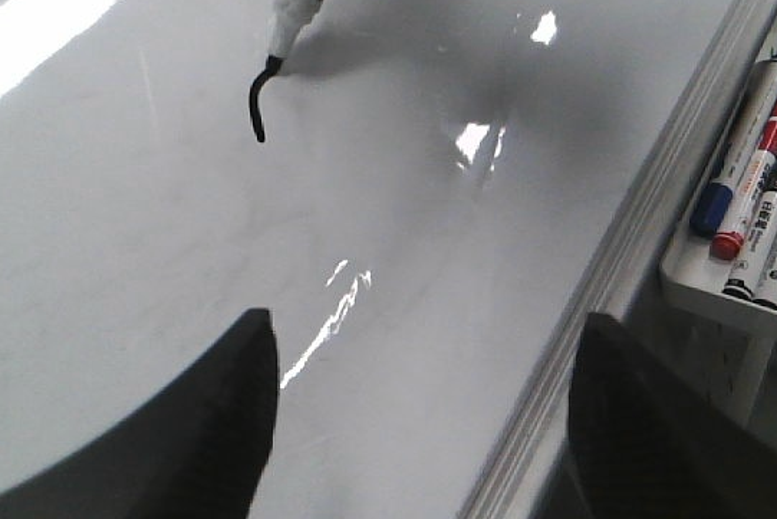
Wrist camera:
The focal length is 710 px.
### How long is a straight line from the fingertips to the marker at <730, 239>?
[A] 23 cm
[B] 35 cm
[B] 35 cm

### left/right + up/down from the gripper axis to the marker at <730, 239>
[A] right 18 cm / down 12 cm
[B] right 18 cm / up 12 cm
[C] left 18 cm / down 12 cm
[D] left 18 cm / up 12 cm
[A] right 18 cm / down 12 cm

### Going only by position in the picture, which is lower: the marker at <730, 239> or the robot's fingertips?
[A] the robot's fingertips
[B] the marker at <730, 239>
[A] the robot's fingertips

